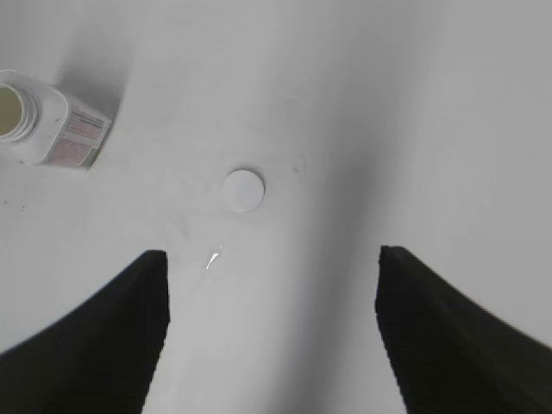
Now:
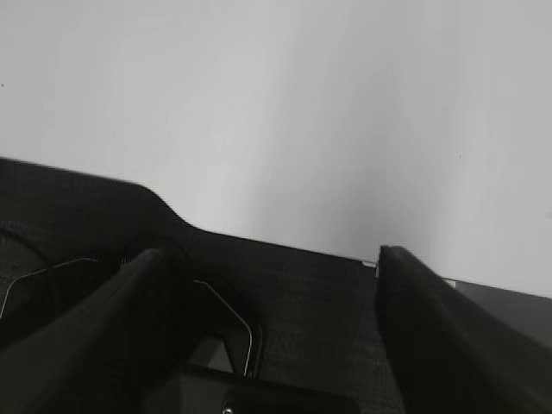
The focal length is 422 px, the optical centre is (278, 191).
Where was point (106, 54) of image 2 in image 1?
[80, 285]
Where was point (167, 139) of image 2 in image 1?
hidden
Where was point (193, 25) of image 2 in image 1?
hidden
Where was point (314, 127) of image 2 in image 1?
[252, 353]
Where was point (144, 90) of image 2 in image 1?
hidden
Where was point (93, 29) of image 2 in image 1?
[68, 262]
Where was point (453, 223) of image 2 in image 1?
out of view
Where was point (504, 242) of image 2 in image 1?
out of view
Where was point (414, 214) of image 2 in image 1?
out of view
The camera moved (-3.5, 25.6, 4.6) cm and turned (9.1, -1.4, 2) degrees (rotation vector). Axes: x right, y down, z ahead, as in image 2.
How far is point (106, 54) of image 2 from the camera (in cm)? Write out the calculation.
Match in image 1: (80, 285)
Lens distortion: small
With the camera's turn undone = (80, 285) rotated by (-9.1, 1.4, -2) degrees = (87, 364)
Parallax in y = 364 - 54 = 310 px
Pixels from centre = 364 - 191 = 173 px
Depth = (focal length * move down - pixels from centre * move ahead) / parallax = (422 * 25.6 - 173 * 4.6) / 310 = (10803.2 - 795.8) / 310 = 10007.4 / 310 = 32.3 cm
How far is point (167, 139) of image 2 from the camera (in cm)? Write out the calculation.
Match in image 1: hidden, so can't triangulate
Estimated depth ≈ 31.4 cm
